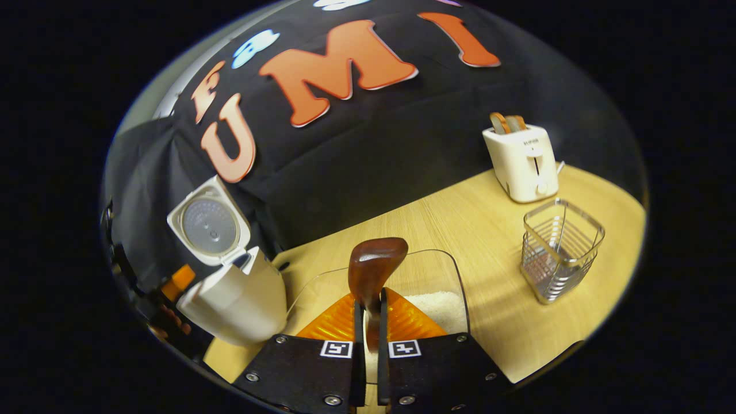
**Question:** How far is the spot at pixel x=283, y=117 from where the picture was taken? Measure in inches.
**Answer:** about 16.3 inches

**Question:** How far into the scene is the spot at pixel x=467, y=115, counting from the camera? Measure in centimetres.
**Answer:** about 39.7 centimetres

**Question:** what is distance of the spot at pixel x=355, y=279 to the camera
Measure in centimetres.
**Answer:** about 9.3 centimetres

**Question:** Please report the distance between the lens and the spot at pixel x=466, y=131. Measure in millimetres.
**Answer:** about 428 millimetres

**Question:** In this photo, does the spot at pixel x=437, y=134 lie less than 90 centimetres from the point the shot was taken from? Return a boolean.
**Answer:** true

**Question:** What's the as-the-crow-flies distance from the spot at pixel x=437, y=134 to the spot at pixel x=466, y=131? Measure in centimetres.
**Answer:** about 9.2 centimetres

